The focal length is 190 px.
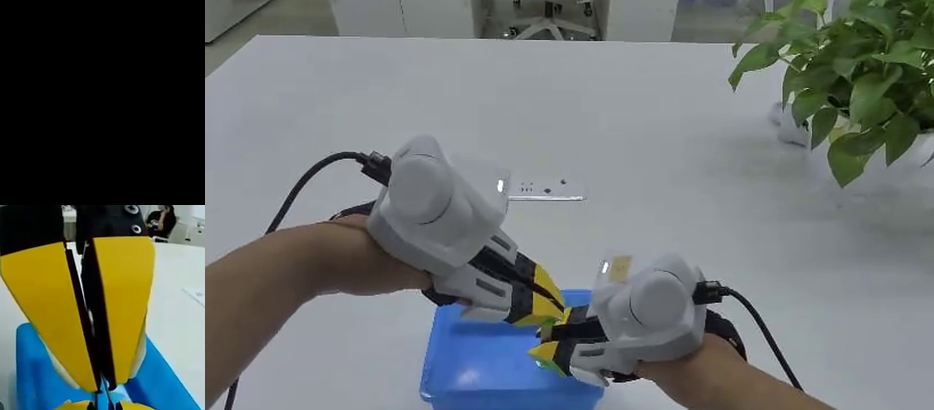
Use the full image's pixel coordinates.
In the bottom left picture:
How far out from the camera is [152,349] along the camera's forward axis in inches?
6.25

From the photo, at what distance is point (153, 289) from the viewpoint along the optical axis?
0.379 meters

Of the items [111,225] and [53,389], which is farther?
[53,389]

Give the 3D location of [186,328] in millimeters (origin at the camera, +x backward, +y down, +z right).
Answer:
(-271, 33, 134)

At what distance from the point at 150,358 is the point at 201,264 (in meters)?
0.580

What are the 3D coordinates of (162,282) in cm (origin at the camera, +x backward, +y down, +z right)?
(-41.6, -6.0, 14.0)

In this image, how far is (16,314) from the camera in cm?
27.6

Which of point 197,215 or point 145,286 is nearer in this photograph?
point 145,286

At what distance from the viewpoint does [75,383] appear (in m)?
0.054

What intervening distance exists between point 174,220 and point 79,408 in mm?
2453

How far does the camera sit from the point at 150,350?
16.1 centimetres

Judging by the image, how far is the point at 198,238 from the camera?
2768mm

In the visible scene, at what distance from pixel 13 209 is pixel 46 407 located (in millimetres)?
159

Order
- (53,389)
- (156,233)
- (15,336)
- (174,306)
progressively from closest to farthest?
1. (53,389)
2. (15,336)
3. (174,306)
4. (156,233)

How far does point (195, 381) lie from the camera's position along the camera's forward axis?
0.186 metres

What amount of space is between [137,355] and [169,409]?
109 mm

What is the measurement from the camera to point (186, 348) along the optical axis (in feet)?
0.770
